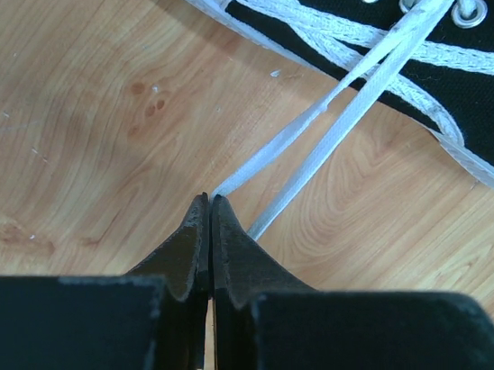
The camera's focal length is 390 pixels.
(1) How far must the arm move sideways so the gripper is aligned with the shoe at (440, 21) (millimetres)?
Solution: Best guess: 66 millimetres to the right.
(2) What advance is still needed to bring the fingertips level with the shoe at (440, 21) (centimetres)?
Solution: 2.0 centimetres.
